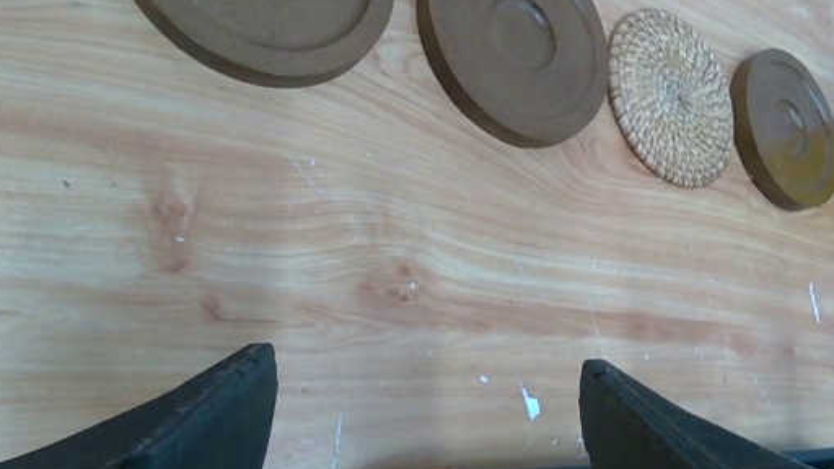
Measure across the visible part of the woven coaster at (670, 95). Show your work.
True size ≈ 10.6 cm
Opposite edges: (638, 10), (702, 185)
Apparent size = √((702 − 638)² + (185 − 10)²) = 186 px
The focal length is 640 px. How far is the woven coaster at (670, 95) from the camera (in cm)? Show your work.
Depth = focal length × true size / apparent size = 640 × 10.6 / 186 = 36.5 cm
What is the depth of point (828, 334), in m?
0.421
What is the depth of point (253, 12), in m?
0.235
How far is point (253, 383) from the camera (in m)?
0.132
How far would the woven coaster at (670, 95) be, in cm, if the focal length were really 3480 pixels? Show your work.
Depth = focal length × true size / apparent size = 3480 × 10.6 / 186 = 198.3 cm
